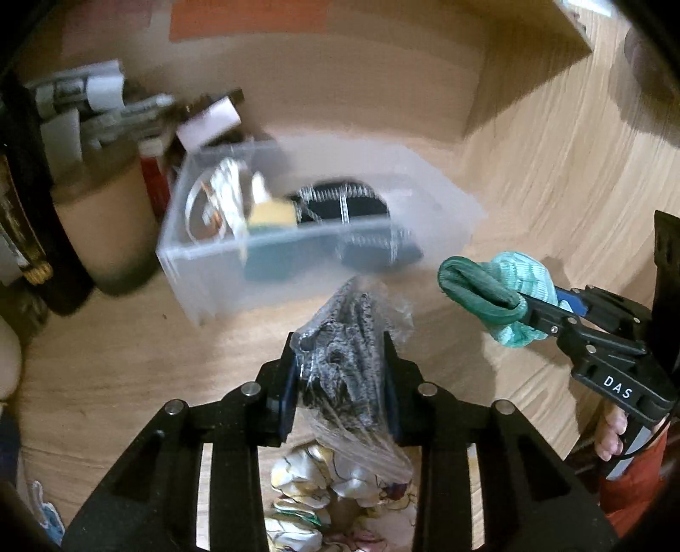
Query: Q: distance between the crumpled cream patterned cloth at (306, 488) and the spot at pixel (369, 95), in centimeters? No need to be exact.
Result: 46 centimeters
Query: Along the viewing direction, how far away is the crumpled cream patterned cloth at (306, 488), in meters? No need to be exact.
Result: 0.10 meters
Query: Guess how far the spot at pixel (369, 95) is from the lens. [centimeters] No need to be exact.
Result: 33 centimeters
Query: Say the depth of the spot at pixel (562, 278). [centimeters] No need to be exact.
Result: 30 centimeters
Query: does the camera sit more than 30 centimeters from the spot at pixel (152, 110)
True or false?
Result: False
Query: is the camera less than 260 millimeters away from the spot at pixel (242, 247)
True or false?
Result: True
